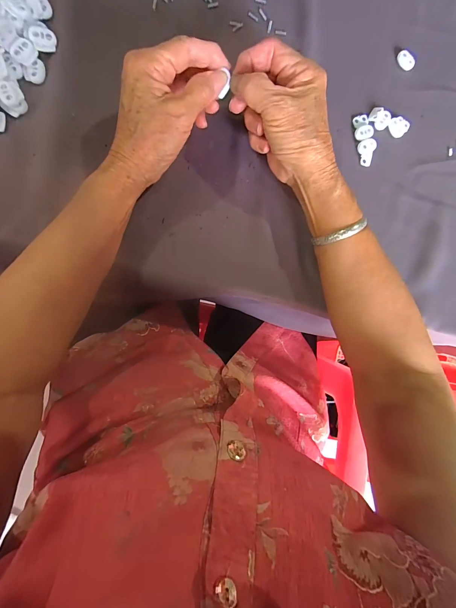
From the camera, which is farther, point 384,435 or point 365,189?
point 365,189

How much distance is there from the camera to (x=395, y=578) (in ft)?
0.55

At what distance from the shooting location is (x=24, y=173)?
0.887ft

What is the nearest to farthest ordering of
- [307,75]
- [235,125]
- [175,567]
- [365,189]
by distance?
[175,567], [307,75], [235,125], [365,189]

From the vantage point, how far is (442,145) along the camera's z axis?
0.35m

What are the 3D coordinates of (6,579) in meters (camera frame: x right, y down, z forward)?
(-0.091, 0.113, 0.118)

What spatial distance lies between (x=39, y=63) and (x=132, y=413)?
343mm

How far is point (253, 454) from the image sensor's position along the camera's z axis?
199mm

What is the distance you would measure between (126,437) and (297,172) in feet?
0.93

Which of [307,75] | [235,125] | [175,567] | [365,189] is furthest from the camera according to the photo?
[365,189]

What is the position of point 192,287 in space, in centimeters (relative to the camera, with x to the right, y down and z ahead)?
(-3.8, -1.8, 31.2)

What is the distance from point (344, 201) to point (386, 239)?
0.11 metres

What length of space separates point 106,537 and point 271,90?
1.039 ft

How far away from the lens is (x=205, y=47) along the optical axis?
0.23 m

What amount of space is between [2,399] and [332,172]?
33.3 centimetres

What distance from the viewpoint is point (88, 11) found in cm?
28.1

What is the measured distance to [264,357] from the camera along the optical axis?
40.1cm

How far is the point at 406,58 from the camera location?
336 millimetres

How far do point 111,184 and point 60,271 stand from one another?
8.2 cm

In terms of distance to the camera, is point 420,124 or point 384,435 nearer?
point 384,435

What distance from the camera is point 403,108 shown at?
1.115 ft

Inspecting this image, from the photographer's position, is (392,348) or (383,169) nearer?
(392,348)

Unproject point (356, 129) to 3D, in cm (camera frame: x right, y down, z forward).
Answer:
(14.6, -19.9, 32.7)
